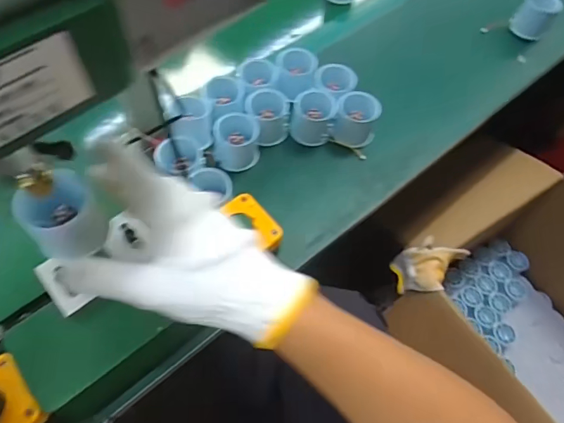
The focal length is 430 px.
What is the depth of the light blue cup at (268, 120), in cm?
56.8
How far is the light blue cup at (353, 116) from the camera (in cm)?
57.3
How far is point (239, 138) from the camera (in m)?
0.51
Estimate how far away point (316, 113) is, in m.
0.54
